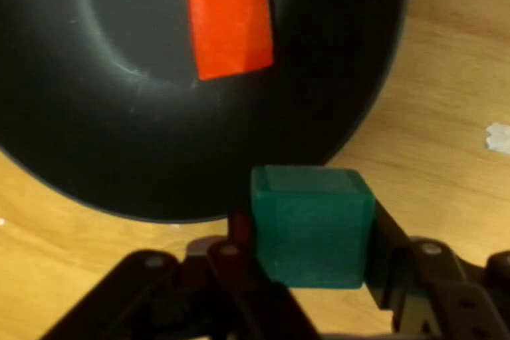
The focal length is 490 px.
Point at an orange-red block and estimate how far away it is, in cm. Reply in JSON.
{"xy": [231, 21], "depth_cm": 22.7}
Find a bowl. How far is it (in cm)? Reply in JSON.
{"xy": [44, 130], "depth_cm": 22.4}
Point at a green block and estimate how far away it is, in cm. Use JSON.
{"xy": [313, 236], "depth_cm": 14.2}
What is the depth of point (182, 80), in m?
0.246
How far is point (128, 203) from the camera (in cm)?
21.5
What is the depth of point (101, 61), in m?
0.248
